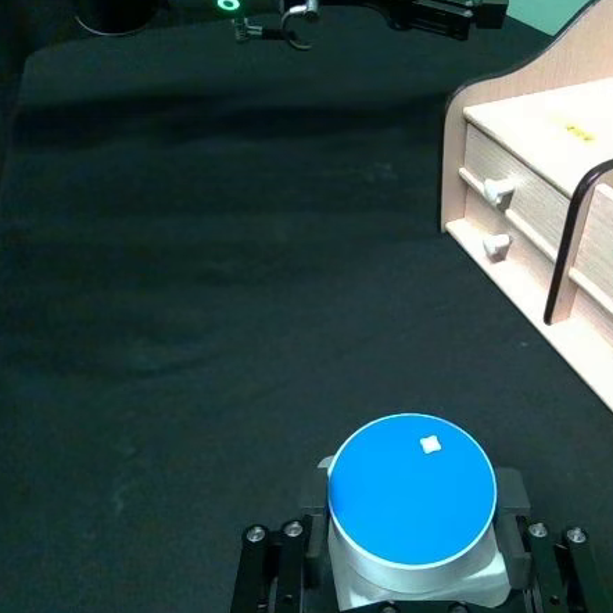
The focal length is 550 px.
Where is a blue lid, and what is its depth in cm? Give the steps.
Pixel: (412, 501)
Opposite edges: (329, 489), (495, 489)
Size in the image = 495 − 329 = 166 px
Physical size ≈ 4.4 cm
Depth = focal length × physical size / size in the image = 550 × 4.4 / 166 = 14.6 cm
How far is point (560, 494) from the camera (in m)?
0.230
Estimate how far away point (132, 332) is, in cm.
30.6
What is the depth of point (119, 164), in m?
0.450
